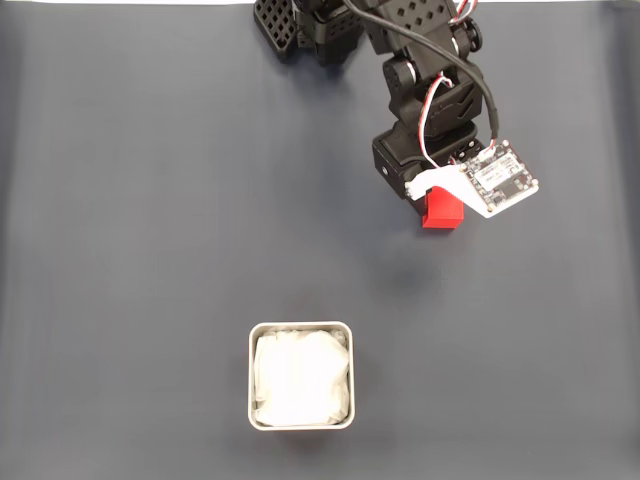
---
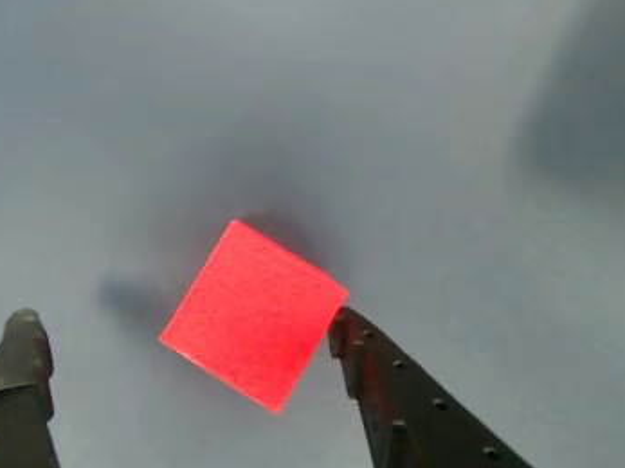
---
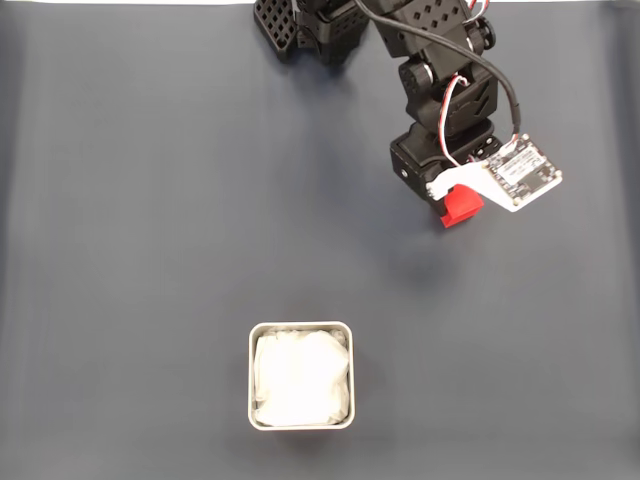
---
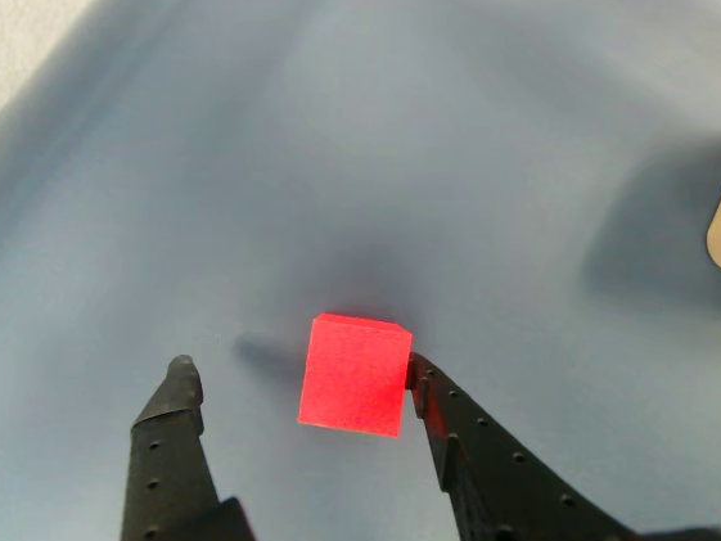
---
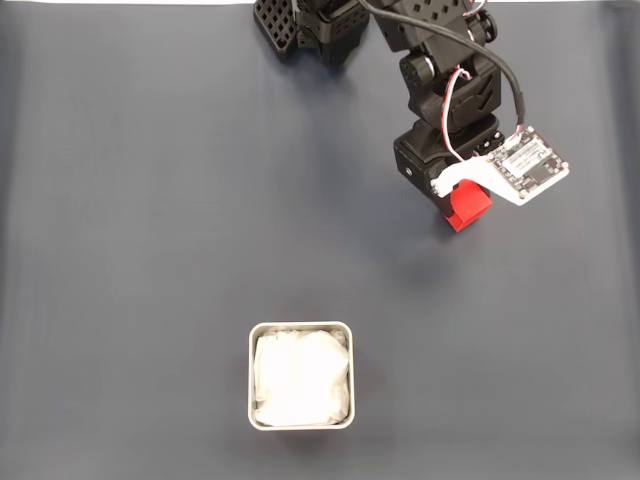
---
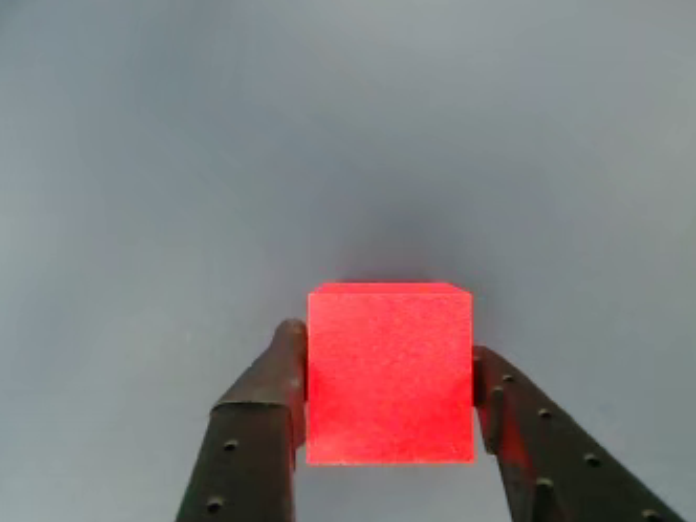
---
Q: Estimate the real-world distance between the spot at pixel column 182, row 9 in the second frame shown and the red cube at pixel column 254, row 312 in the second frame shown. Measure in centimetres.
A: 9.5
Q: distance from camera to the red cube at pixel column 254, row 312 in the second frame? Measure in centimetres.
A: 11.9
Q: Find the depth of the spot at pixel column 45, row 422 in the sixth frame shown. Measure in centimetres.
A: 16.5
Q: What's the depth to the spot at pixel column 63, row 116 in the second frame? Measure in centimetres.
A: 12.4
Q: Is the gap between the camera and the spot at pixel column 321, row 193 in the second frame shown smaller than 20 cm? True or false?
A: True
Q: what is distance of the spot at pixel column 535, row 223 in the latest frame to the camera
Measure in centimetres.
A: 16.3
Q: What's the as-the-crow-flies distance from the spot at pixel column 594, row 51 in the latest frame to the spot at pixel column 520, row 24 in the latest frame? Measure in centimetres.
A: 2.6
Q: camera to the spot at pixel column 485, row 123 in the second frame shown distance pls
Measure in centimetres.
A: 15.4
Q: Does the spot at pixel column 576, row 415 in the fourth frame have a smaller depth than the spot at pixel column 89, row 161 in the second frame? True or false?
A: False
